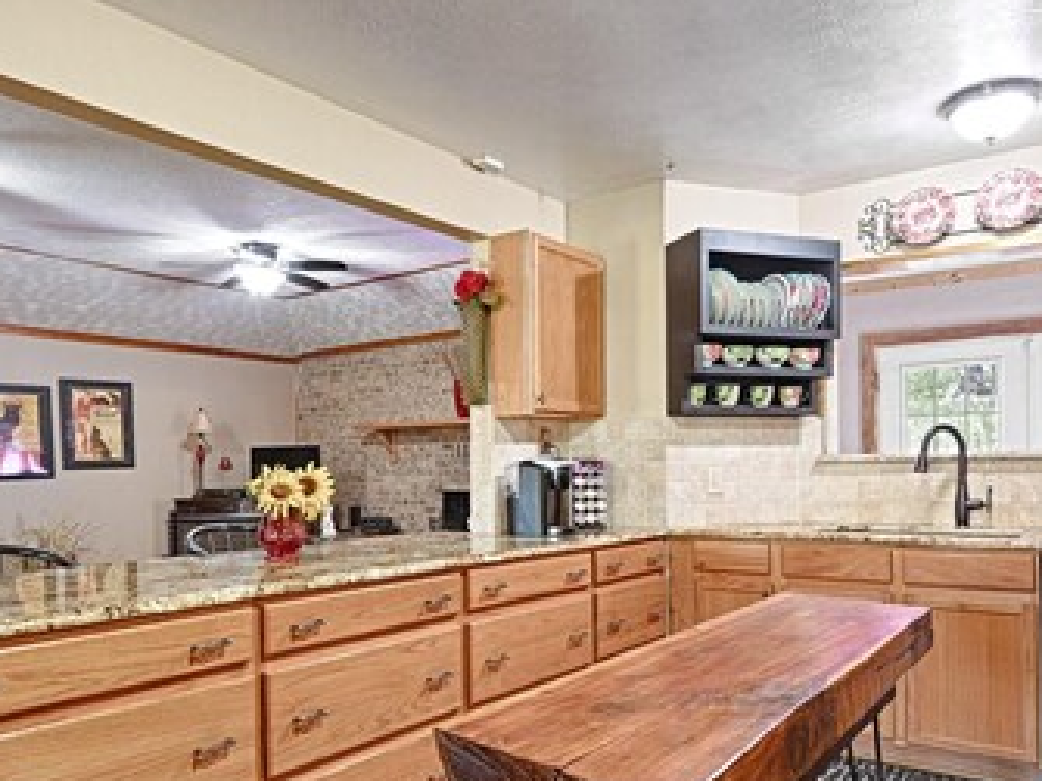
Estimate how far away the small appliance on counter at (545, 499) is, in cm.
374.2
